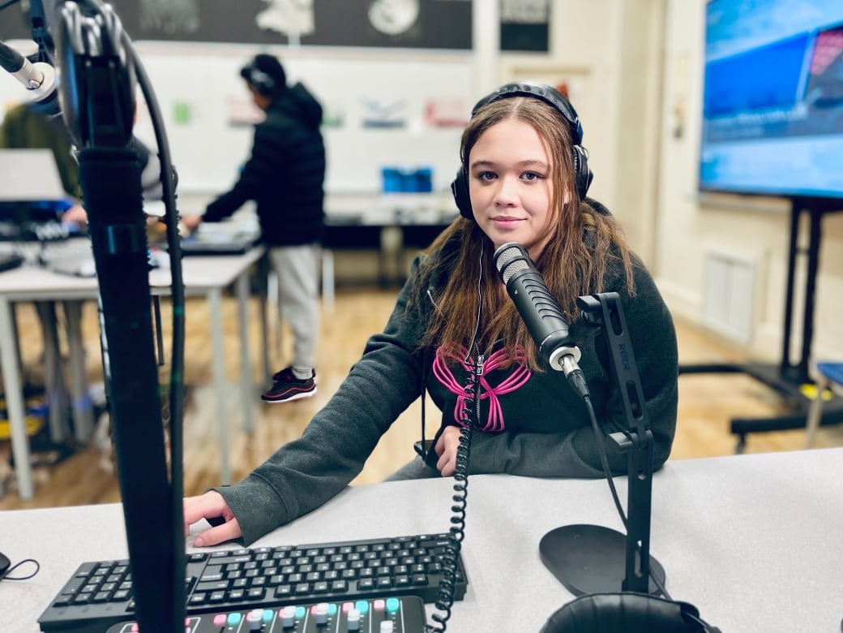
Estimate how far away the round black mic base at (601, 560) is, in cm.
72.2
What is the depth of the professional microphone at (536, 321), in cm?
57.2
